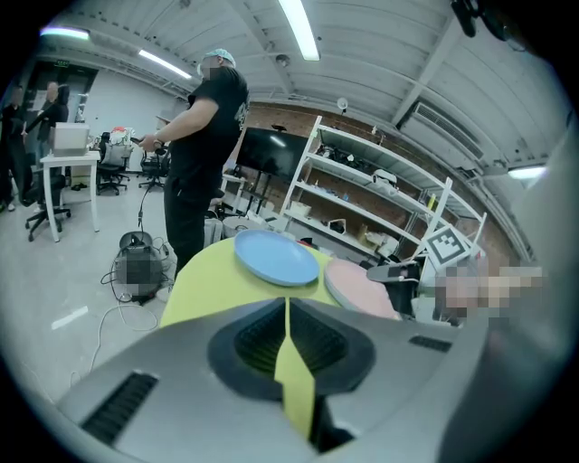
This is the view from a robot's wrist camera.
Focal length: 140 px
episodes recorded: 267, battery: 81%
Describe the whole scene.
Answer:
A gripper reaches over a yellow-topped table holding two plates in a large indoor workspace. A person in dark clothes stands beside the table, with more people near a white desk further back. There are also white shelves full of items, a large dark screen and long ceiling lights.
The blue plate at [277, 257] and pixel [310, 231]: which of them is farther from the lens?
Answer:
Pixel [310, 231]
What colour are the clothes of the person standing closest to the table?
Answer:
The person is dressed in black.
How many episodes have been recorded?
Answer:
267 episodes
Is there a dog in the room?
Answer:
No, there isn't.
